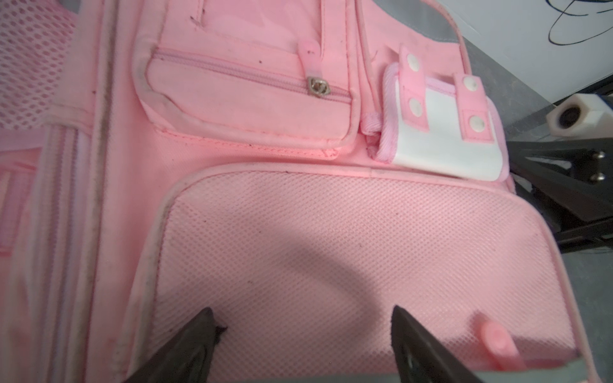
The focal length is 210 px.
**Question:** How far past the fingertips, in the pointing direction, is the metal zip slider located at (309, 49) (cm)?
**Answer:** 9.4 cm

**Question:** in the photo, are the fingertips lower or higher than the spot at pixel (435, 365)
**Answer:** higher

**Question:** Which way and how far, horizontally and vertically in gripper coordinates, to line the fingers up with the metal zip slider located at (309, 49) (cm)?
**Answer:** right 0.5 cm, up 10.3 cm

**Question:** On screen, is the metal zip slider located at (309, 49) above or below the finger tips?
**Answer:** above

